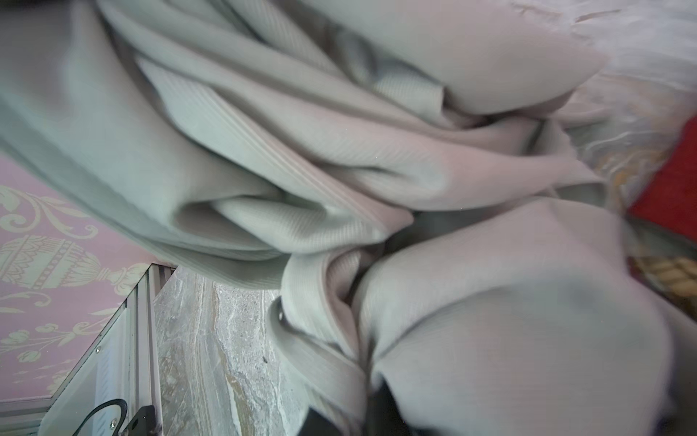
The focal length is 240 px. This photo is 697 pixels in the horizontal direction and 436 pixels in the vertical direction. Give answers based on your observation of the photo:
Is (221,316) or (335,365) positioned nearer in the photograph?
(335,365)

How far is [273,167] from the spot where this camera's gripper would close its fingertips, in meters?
0.072

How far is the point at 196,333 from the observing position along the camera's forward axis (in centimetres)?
27.8

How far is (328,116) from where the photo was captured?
0.061 meters

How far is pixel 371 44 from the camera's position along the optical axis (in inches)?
2.69

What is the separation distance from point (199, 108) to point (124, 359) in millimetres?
454

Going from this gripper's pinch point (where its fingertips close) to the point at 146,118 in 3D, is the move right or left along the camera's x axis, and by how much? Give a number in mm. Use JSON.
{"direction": "left", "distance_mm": 45}

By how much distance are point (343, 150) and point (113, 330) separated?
21.11 inches

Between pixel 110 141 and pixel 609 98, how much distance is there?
0.239 m

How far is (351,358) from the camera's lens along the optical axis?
0.070 m

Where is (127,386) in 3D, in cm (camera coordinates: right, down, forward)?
(-28.3, 20.7, 31.1)

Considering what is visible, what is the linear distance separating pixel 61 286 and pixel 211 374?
31.0 centimetres

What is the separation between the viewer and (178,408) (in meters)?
0.248

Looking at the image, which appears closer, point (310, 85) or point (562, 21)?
point (310, 85)

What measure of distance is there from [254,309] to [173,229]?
0.206m

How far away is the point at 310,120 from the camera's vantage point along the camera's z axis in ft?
0.197

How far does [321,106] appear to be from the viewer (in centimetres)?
6.6

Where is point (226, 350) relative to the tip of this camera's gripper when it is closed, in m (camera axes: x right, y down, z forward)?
(-0.121, 0.077, 0.147)

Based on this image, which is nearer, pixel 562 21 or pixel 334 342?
pixel 334 342

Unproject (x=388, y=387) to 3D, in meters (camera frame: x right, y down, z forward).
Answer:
(0.010, 0.043, 0.064)

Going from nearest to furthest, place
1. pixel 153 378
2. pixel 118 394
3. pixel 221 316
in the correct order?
pixel 221 316
pixel 153 378
pixel 118 394

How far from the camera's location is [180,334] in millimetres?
294

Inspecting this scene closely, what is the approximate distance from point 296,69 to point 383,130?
0.026 metres

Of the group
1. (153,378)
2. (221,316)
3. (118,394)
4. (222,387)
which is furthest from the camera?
(118,394)

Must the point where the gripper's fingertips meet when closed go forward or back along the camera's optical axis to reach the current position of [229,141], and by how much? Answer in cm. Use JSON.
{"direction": "back", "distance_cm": 3.7}

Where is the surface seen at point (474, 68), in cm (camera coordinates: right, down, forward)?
(3.4, -3.7, 6.7)

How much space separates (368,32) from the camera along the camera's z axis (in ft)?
0.203
